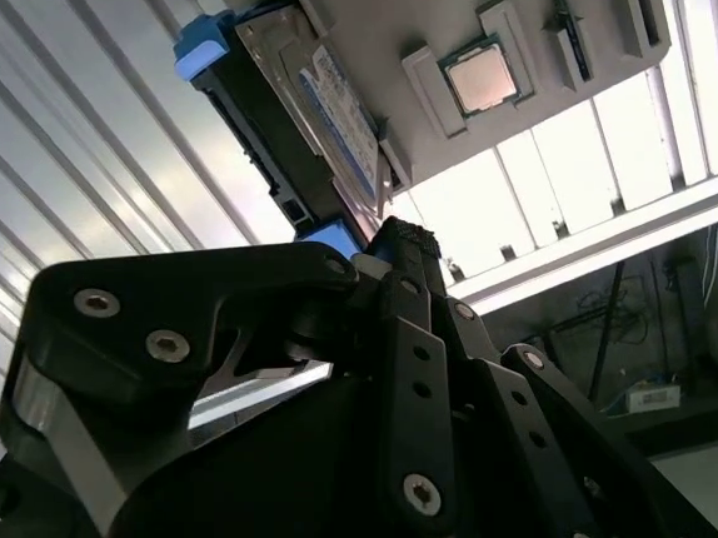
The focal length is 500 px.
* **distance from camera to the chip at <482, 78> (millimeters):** 282
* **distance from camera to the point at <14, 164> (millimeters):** 344
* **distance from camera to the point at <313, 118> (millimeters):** 179
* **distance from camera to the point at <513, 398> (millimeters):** 91
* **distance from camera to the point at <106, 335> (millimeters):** 71
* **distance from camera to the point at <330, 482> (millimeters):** 69
